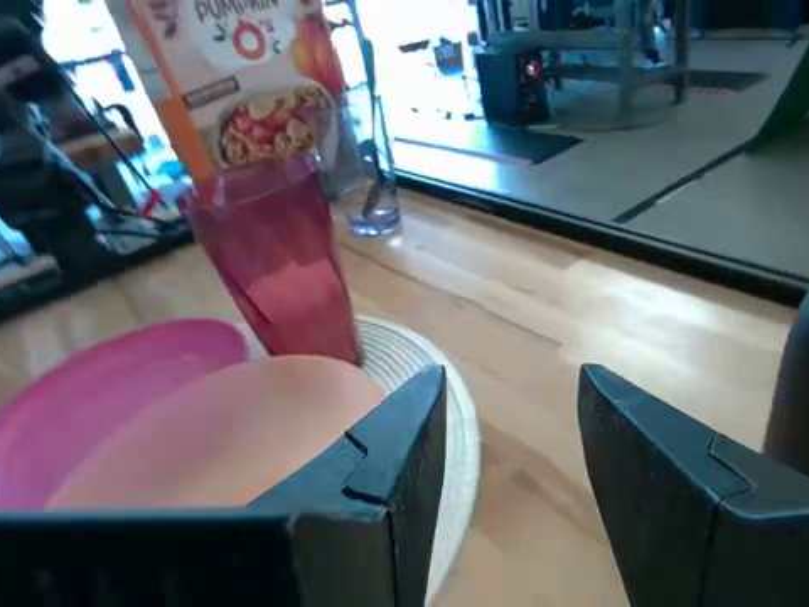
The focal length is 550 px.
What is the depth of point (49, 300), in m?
0.711
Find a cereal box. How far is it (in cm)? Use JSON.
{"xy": [233, 58], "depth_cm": 59.4}
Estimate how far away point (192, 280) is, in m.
0.653
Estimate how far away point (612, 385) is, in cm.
9.3
